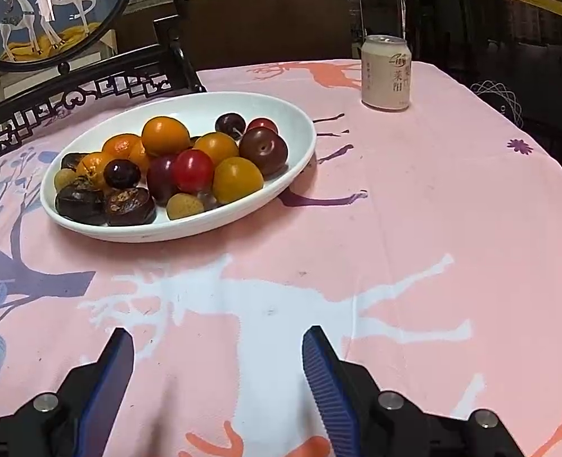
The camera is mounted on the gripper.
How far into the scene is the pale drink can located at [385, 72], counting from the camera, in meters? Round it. 0.37m
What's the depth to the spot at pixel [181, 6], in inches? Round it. 17in
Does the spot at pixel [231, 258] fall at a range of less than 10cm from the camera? no
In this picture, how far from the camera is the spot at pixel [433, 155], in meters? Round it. 0.31m
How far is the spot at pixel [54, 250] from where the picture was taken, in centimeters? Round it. 24cm
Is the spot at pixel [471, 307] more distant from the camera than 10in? no
